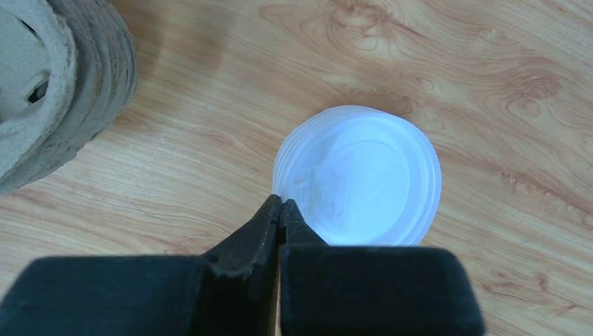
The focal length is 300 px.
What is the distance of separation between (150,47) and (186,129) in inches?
2.02

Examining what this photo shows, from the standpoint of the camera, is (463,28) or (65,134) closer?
(65,134)

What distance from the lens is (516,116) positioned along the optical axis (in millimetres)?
195

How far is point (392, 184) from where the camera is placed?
0.573ft

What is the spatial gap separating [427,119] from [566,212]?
13.3cm

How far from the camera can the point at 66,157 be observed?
139 millimetres

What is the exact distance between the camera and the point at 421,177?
174 mm

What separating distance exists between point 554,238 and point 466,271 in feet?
0.23

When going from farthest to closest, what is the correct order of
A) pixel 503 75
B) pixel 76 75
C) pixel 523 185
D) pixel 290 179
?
1. pixel 523 185
2. pixel 503 75
3. pixel 290 179
4. pixel 76 75

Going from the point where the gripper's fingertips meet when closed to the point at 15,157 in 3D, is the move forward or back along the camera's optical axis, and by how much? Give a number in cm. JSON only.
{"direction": "back", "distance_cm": 4.5}

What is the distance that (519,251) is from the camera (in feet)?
0.75

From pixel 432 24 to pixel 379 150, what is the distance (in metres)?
0.08

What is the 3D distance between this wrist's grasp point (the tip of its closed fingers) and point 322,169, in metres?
0.03

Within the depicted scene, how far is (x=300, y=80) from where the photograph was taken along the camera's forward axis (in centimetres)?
18.3

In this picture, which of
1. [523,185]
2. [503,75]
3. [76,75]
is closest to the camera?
[76,75]

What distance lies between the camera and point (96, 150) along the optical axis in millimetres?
192

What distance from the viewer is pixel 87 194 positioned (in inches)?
7.91

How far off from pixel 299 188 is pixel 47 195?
0.17 m

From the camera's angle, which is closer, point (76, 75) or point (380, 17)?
point (76, 75)

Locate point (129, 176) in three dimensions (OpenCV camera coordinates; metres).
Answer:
(-0.109, 0.007, 0.198)

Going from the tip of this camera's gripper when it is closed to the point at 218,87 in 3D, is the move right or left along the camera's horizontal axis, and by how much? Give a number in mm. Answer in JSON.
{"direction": "left", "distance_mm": 40}

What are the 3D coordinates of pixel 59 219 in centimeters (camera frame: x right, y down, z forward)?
(-16.3, 3.7, 20.6)

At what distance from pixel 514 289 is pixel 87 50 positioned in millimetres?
317

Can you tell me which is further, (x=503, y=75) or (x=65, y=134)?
(x=503, y=75)

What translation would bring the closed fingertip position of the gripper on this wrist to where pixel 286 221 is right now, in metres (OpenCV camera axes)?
(0.003, 0.001, -0.044)

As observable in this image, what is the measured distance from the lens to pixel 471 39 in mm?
179

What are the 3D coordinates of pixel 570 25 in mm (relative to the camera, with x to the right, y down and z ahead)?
(166, -84, 179)
